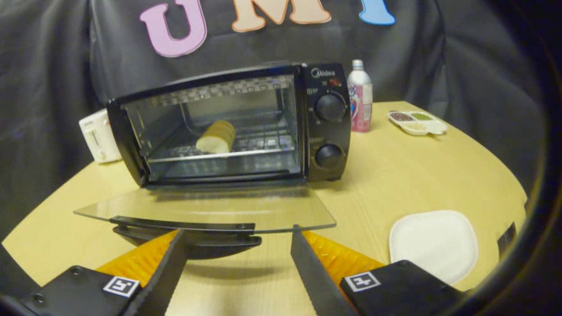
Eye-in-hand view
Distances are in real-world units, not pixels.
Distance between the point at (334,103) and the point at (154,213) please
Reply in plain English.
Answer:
A string stretched from the point at (334,103) to the point at (154,213) would measure 31.8 centimetres.
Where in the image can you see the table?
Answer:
(402,169)
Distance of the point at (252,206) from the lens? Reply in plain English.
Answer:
Along the camera's viewing axis, the point at (252,206) is 29.4 centimetres out.
